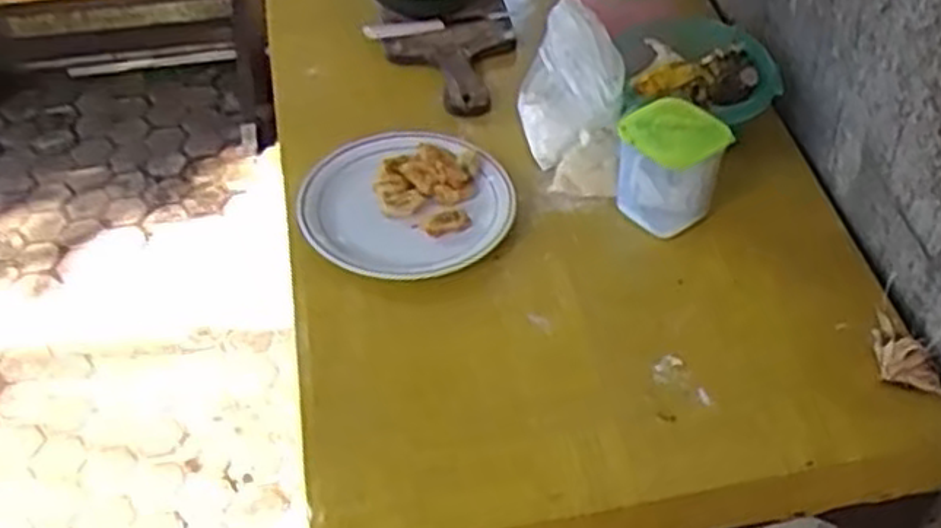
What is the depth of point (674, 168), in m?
0.944
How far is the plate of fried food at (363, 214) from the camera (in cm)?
99.1
